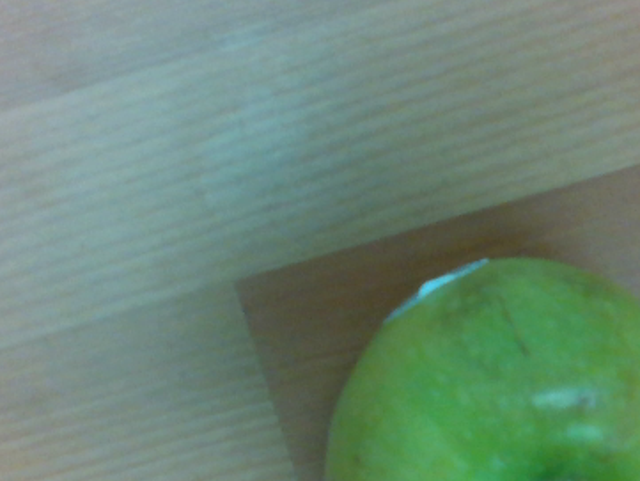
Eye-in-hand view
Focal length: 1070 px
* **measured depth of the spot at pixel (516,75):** 189 mm.
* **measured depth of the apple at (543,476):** 150 mm.
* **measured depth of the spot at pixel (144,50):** 189 mm.
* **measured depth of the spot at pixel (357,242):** 193 mm.
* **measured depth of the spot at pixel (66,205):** 192 mm.
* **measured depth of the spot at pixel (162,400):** 196 mm.
